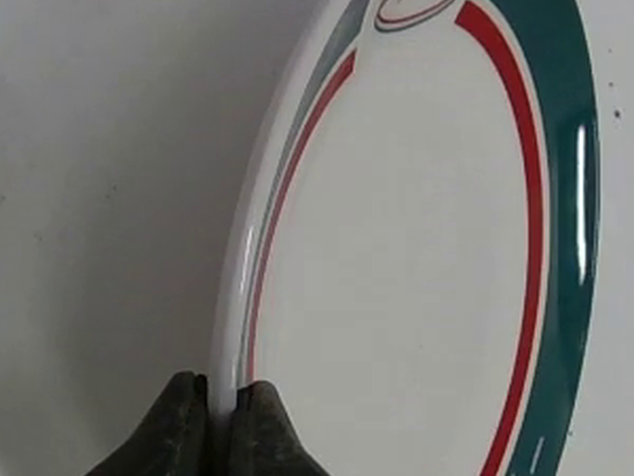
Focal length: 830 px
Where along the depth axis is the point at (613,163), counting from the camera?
approx. 32.6 cm
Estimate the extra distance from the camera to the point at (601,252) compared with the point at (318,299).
approx. 11.4 cm
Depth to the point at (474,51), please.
approx. 22.1 cm
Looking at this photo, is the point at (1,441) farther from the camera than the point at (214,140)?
no
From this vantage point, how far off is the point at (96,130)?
approx. 16.7 cm
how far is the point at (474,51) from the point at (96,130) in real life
approx. 10.4 cm
